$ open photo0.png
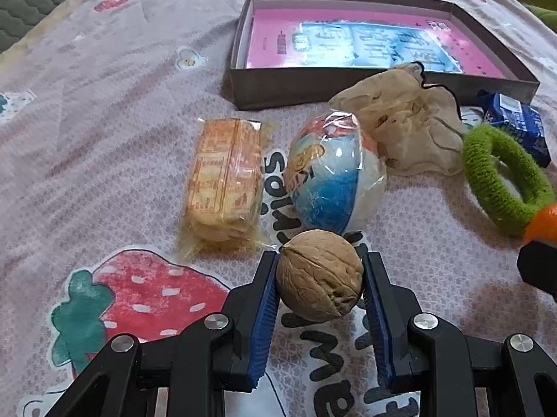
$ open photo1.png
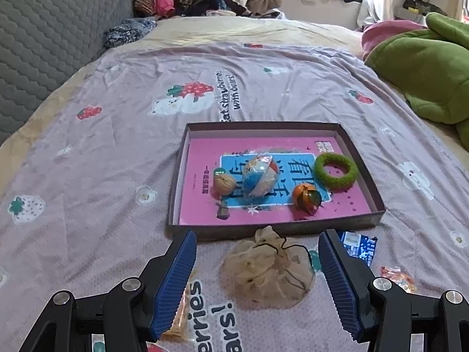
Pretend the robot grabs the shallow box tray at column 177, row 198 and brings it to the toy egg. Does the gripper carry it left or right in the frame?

right

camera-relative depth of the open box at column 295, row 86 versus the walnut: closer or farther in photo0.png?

farther

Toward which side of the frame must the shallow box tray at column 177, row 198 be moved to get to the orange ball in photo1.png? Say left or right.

right

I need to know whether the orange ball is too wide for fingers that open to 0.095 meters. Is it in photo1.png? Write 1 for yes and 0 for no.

0

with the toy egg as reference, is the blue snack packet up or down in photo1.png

down

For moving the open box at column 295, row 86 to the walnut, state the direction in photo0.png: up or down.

down

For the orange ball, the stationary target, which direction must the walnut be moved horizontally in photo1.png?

right

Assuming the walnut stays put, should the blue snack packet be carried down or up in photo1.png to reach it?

up

